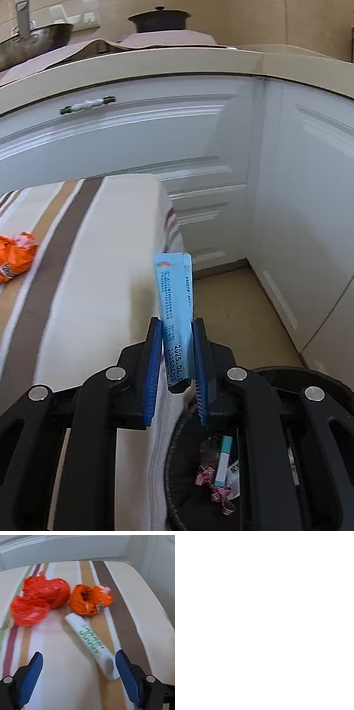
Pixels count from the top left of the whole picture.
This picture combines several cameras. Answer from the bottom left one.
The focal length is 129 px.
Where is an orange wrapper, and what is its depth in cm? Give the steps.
Pixel: (89, 602)
Edge pixels: (90, 616), (92, 587)
Apparent size = sqrt((92 - 90)**2 + (616 - 587)**2) = 29 px
Physical size ~ 3.7 cm
Depth = focal length * physical size / apparent size = 129 * 3.7 / 29 = 16.5 cm
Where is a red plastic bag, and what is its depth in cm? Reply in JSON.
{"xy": [39, 600], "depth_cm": 14.7}
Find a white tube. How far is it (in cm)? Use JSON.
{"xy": [92, 644], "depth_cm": 13.3}
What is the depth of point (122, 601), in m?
0.192
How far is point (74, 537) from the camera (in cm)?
43.9
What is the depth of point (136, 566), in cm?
63.3
